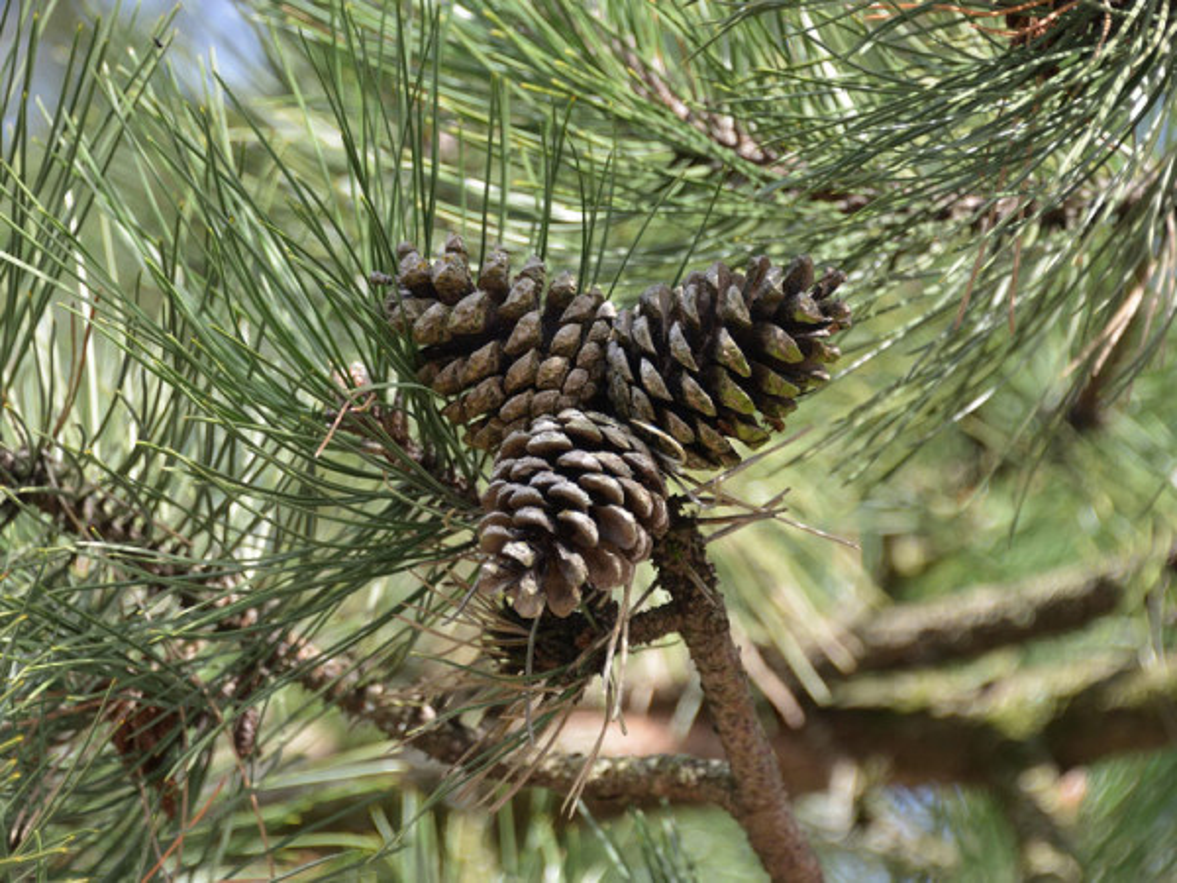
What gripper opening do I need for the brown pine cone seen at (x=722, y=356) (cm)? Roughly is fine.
4
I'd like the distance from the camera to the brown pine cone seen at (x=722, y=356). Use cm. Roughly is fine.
56
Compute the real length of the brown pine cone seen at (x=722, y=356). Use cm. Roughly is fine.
7
